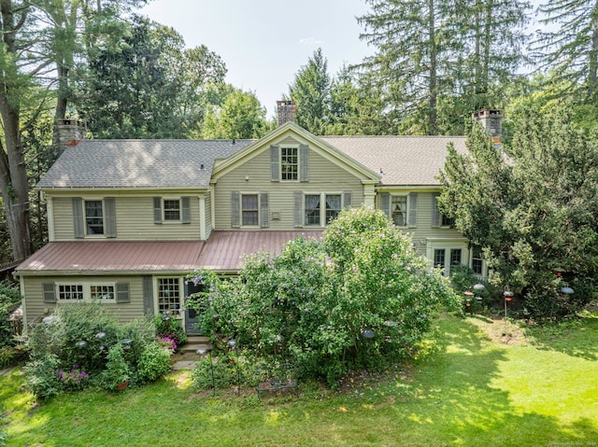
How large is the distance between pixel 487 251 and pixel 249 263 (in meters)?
9.36

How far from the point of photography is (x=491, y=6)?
26969mm

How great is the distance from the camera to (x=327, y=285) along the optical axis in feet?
31.1

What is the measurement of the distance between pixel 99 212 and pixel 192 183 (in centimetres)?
417

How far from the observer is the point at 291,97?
38.1 meters

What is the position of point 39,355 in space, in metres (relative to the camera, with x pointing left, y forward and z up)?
(7.47, 10.31, -3.79)

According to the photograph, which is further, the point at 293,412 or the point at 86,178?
the point at 86,178

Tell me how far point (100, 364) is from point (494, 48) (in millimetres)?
32310

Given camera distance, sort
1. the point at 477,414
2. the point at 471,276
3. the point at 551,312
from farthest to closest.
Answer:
the point at 471,276, the point at 551,312, the point at 477,414

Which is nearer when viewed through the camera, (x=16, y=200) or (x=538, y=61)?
(x=16, y=200)

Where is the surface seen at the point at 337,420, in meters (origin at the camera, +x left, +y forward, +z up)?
(-0.93, 8.56, -4.72)

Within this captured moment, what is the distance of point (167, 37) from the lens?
3566 cm

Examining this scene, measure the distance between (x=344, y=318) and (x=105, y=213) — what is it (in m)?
11.2

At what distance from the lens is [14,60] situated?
1639cm

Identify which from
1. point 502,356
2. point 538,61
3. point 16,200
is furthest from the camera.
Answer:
point 538,61

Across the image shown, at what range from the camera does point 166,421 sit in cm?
870

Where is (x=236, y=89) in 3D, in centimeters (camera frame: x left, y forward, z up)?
(681, 3925, 1475)

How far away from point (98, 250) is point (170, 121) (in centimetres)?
1659

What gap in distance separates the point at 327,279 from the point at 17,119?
19.7 m

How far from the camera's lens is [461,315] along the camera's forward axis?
48.8ft

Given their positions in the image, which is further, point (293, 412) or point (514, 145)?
point (514, 145)

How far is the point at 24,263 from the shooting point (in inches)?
530

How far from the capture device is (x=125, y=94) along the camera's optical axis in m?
26.5
